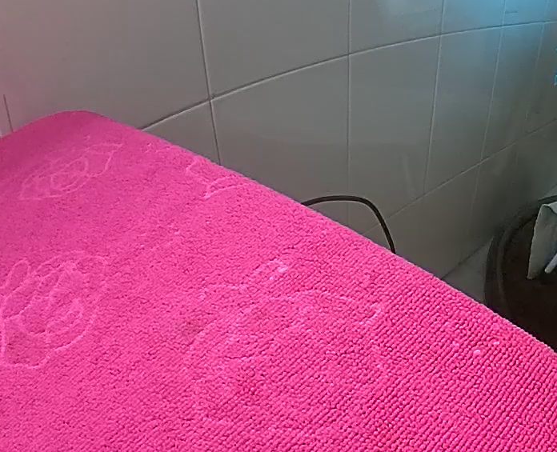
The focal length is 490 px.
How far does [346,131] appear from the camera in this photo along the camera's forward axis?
0.695 meters

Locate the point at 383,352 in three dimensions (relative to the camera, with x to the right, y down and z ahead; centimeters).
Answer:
(3.1, 3.8, 14.2)

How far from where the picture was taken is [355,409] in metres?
0.127

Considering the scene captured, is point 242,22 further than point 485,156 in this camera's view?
No

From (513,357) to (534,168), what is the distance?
4.363 ft

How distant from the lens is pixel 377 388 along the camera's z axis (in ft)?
0.432

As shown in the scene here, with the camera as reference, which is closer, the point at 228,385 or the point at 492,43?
the point at 228,385

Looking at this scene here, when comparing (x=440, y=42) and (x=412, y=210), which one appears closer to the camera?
(x=440, y=42)

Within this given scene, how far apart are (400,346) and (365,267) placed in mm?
37

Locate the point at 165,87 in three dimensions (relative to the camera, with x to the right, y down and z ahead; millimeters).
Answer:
(-113, -142, 471)

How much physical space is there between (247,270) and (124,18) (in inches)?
13.32

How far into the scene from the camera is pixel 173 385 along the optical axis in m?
0.142

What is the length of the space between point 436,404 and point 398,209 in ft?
2.543

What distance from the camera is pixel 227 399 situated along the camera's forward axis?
0.135 m

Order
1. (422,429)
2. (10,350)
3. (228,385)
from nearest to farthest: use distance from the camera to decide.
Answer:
(422,429) < (228,385) < (10,350)

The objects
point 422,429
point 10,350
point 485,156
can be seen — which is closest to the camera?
point 422,429

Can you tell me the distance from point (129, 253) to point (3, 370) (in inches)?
2.71

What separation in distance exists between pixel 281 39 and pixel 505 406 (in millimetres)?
505

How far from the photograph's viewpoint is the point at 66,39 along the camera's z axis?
377mm

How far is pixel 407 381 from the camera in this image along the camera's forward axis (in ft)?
0.434

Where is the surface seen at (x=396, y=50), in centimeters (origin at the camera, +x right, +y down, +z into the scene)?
(16.0, -27.0, 69.0)

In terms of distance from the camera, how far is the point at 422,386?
130mm

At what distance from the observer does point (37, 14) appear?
34.9 centimetres
